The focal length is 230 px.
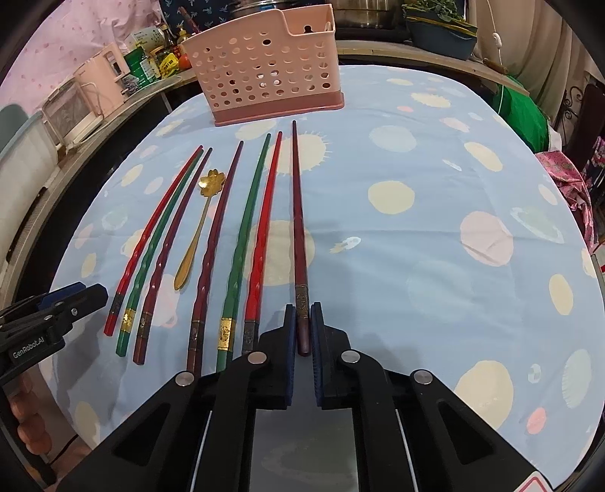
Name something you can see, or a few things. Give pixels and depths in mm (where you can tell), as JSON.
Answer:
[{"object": "pink perforated utensil holder", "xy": [265, 68], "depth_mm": 207}, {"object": "gold flower spoon", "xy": [200, 223], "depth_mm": 179}, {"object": "green bag", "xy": [522, 114]}]

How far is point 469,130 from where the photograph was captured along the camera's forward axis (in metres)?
0.199

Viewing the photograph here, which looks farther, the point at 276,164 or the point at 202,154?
the point at 202,154

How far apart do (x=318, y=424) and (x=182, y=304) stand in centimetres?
11.4

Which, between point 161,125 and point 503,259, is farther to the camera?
point 161,125

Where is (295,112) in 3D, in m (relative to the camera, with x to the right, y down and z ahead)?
(-0.011, -0.177, 0.254)

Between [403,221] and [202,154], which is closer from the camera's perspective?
[403,221]

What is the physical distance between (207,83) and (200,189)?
164 mm

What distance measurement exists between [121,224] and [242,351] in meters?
0.215

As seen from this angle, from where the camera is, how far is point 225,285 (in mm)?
145

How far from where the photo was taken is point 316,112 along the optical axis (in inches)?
9.74

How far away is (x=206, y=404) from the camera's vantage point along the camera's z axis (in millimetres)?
63

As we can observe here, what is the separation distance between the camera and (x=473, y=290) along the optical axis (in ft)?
0.373

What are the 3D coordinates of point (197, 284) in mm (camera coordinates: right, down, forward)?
(-73, 21, 149)

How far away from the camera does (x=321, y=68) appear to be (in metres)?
0.206

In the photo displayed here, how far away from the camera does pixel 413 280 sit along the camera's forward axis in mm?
125

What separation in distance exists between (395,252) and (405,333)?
5.0 centimetres

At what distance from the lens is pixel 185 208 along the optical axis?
0.635 feet
